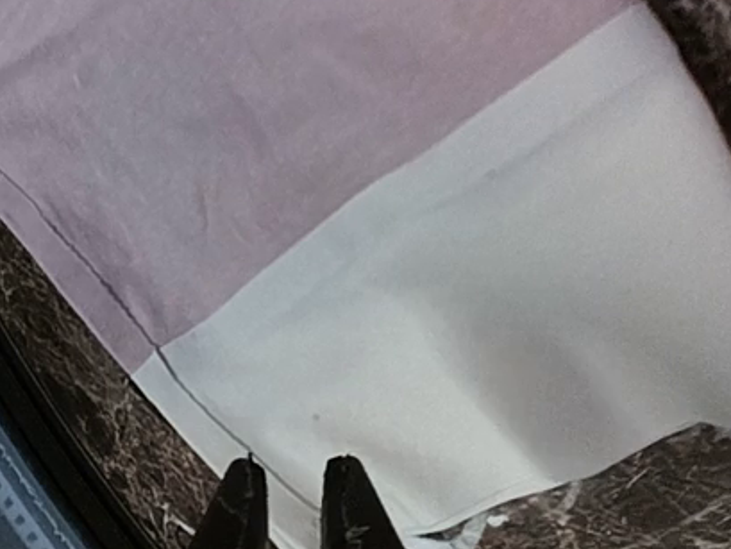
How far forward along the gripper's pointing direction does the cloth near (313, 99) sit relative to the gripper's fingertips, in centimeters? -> 6.0 centimeters
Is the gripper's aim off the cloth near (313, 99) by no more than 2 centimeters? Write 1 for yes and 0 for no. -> 0
